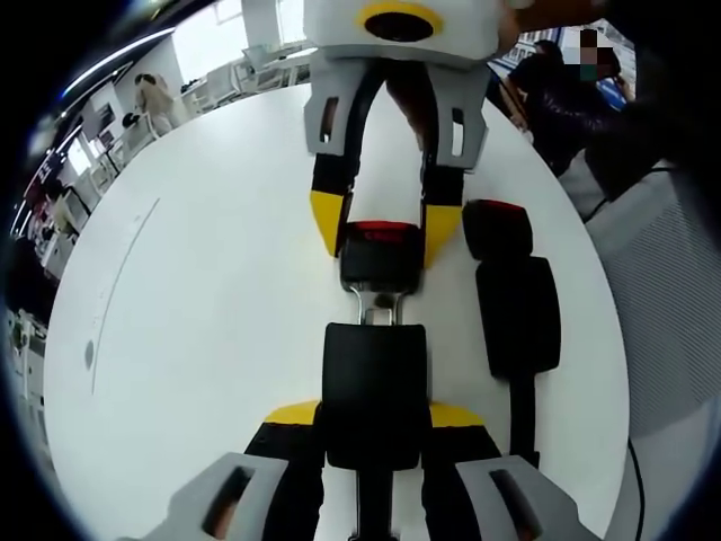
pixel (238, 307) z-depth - 6 inches
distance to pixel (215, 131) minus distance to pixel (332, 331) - 8 inches
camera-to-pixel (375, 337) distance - 4 inches
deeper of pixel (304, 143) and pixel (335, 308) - pixel (304, 143)
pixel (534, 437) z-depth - 4 inches
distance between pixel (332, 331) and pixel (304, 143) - 10 inches
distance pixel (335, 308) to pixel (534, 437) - 6 inches
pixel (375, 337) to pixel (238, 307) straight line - 4 inches
